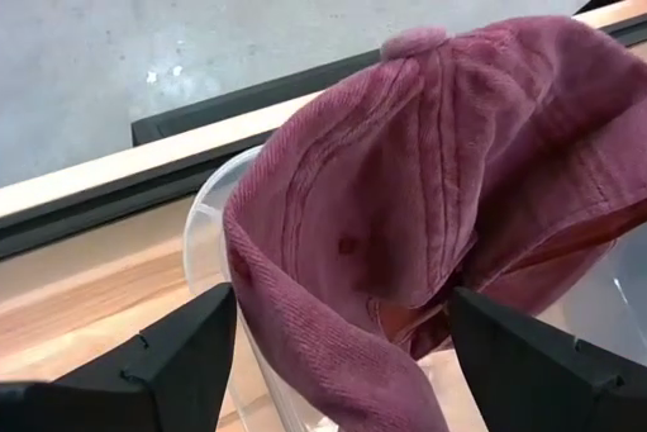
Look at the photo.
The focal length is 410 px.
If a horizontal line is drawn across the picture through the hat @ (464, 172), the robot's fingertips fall below it.
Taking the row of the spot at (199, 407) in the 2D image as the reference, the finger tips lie above it.
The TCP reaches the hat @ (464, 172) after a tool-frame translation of 37 mm right, 29 mm up and 29 mm forward.
